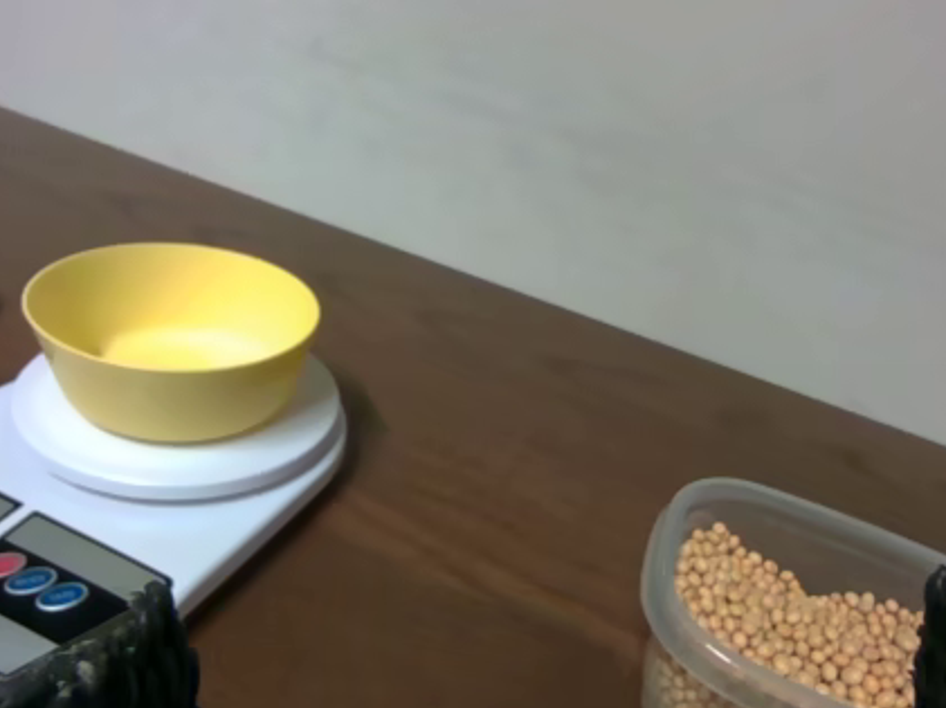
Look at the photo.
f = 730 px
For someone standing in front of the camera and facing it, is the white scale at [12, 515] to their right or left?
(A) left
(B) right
(B)
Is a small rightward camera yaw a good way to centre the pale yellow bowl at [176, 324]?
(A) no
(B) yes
(A)
